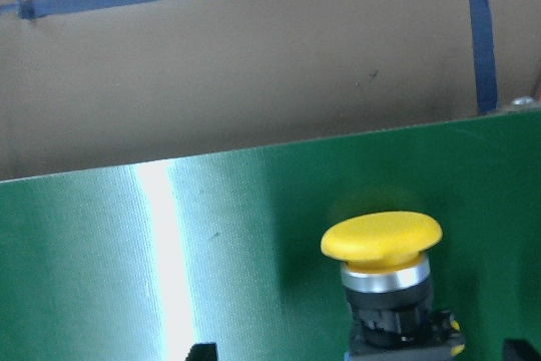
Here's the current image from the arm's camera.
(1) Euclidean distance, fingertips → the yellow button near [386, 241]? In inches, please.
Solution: roughly 1.6 in
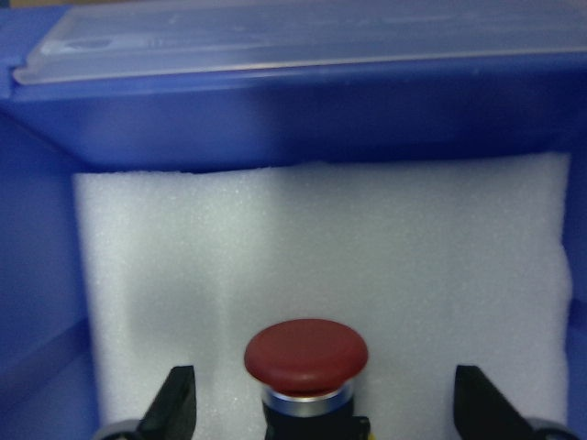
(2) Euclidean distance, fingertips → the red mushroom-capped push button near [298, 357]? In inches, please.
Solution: roughly 1.6 in
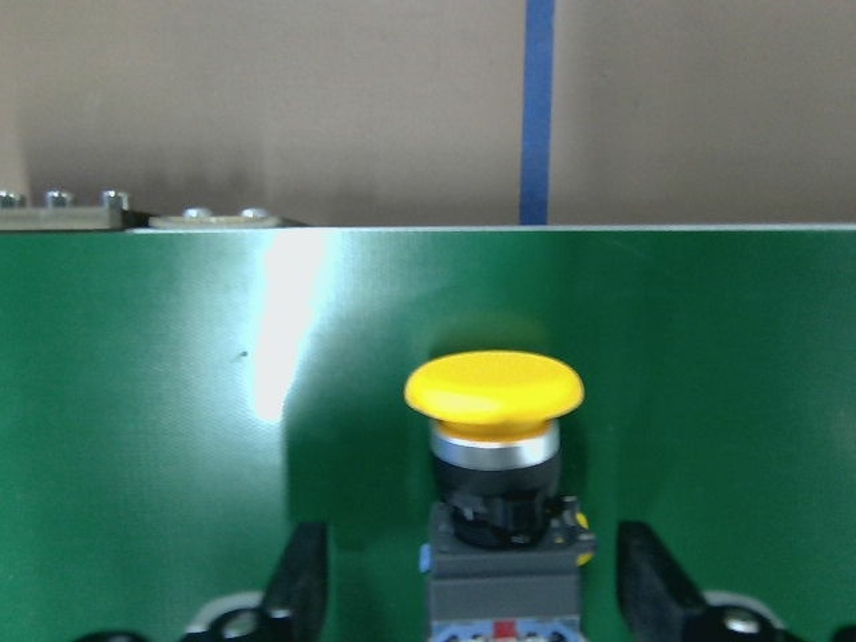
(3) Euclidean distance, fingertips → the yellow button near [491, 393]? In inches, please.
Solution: roughly 1.9 in
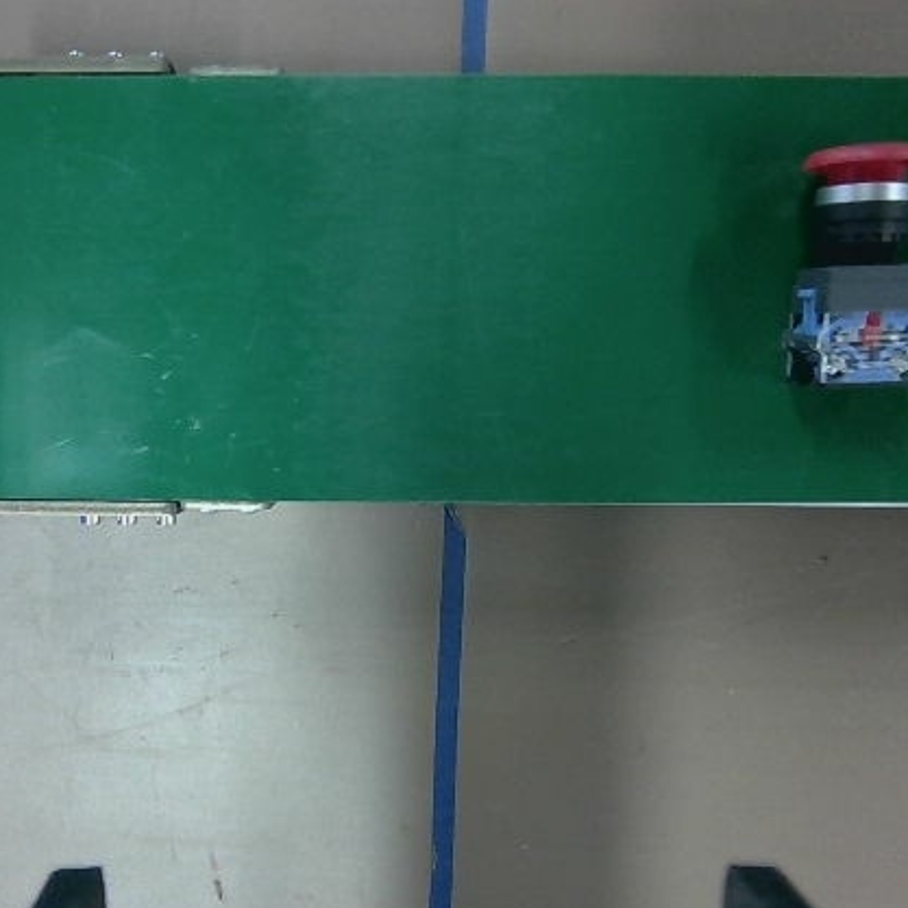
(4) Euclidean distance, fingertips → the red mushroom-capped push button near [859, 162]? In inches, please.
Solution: roughly 11.8 in
